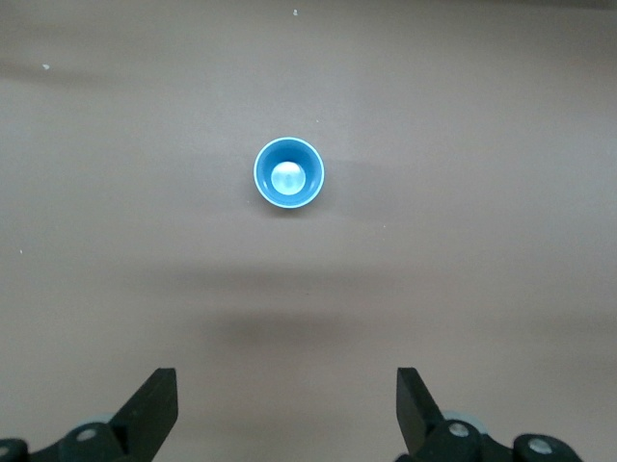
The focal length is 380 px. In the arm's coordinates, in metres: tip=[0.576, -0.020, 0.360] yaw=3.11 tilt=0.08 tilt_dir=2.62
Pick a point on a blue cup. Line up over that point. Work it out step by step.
Blue cup: pixel (287, 172)
Where the gripper would land: (286, 246)
Error right in the image ≈ 0.006 m
Error up in the image ≈ 0.104 m
Image right, in the arm's axes = (cos(yaw), sin(yaw)) = (cos(3.11), sin(3.11)) = (-1.000, 0.032)
Image up, in the arm's axes = (-sin(yaw), cos(yaw)) = (-0.032, -1.000)
Move = error right · image right + error up · image up = 0.006 · (-1.000, 0.032) + 0.104 · (-0.032, -1.000) = (-0.009, -0.104) m
Goal = tip + move = (0.576, -0.020) + (-0.009, -0.104) = (0.567, -0.124) m
Distance to move = √((-0.009)² + (-0.104)²) = 0.104 m
Already lined up (within 0.02 m)? 0.104 ≥ 0.02, so no
